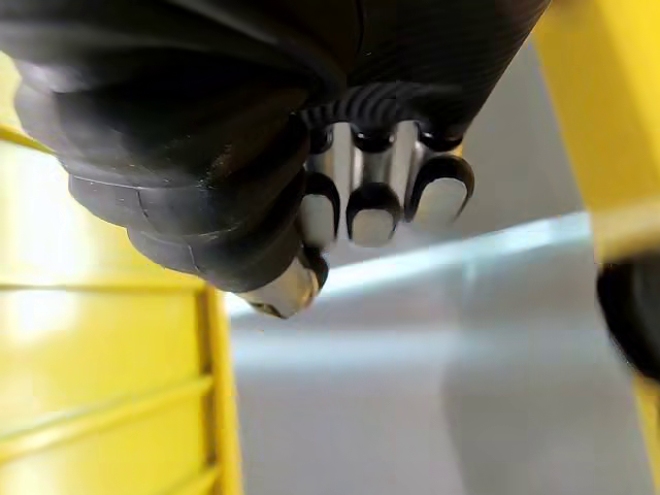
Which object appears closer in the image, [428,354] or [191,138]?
[191,138]

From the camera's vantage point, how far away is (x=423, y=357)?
762 millimetres

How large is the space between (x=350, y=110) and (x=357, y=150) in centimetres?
2.4

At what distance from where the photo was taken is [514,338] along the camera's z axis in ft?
2.302

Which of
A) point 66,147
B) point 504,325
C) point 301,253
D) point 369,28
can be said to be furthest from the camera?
point 504,325

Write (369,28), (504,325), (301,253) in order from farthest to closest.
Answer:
(504,325) > (301,253) > (369,28)

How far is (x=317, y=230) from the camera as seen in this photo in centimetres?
12.0

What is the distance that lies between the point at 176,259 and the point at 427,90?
8.1 cm

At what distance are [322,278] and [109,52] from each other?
0.323ft

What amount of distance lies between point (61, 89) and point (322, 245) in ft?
0.298

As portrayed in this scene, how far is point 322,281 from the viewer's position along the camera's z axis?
128 millimetres

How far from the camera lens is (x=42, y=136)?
4.8 centimetres

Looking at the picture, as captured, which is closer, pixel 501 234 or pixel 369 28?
pixel 369 28

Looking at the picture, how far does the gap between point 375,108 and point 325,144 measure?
0.026 m

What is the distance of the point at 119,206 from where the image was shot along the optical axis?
60 mm

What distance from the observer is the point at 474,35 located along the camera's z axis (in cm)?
7.3

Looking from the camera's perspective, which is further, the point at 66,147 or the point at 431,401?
the point at 431,401

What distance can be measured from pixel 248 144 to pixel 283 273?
0.046 m

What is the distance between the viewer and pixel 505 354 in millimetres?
704

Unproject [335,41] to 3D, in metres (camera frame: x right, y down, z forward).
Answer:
(0.002, -0.042, 0.060)

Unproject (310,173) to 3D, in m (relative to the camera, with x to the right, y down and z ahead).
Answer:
(-0.005, -0.033, 0.119)

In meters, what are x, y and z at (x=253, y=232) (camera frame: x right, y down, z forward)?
(-0.017, -0.007, 0.075)

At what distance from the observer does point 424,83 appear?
0.084 m
